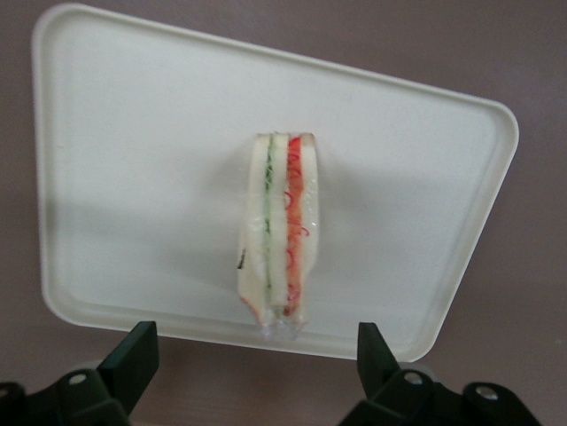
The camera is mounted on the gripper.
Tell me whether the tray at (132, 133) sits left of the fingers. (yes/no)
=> Yes
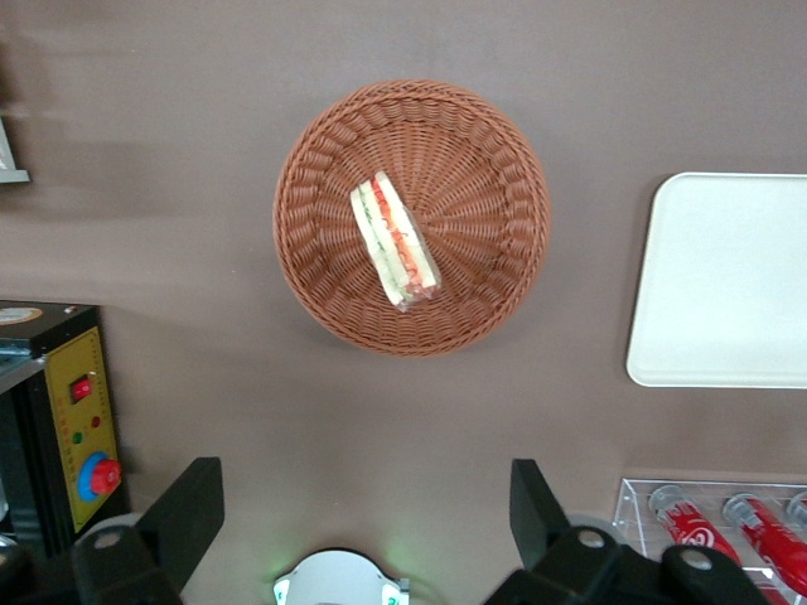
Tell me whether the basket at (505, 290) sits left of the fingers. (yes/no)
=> No
